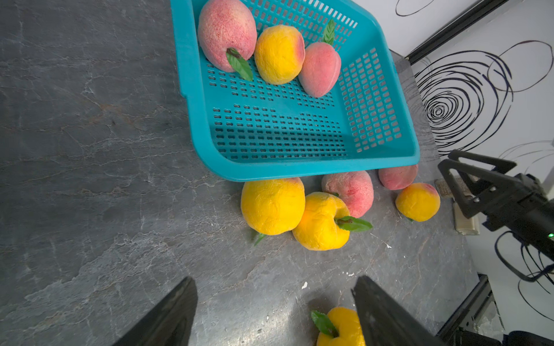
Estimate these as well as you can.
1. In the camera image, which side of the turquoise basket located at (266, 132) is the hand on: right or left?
Right
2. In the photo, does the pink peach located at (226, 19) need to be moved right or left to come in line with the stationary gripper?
Right
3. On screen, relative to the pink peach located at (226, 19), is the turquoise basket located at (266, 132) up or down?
Down
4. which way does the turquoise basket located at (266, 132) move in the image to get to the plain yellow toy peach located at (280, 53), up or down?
Up
